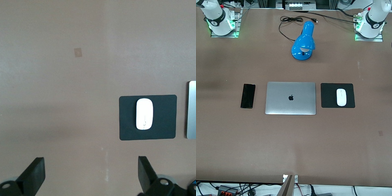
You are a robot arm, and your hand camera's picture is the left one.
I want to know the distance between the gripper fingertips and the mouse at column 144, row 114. I estimate 42.6 centimeters.
